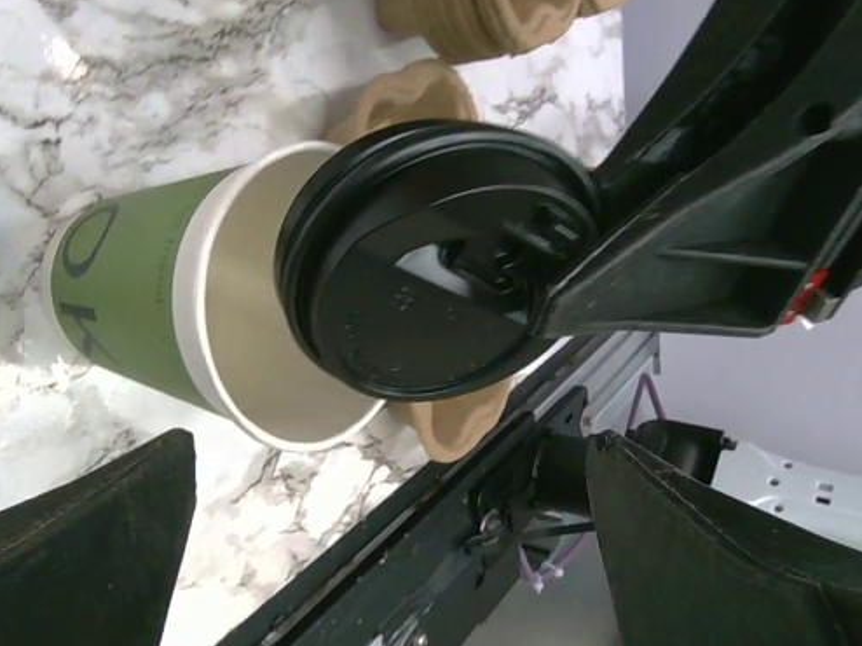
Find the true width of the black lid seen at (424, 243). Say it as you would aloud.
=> Seven centimetres
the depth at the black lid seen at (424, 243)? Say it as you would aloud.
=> Sixteen centimetres
